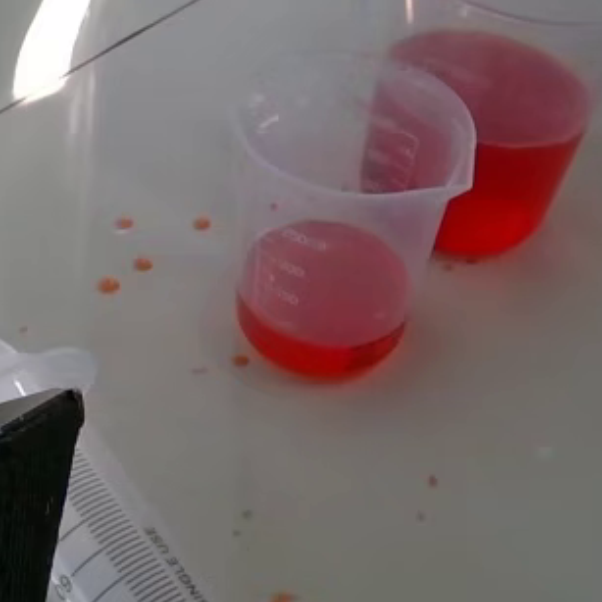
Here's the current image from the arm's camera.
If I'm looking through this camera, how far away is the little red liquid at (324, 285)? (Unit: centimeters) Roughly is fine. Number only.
25
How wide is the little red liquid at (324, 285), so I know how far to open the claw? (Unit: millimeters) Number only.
59
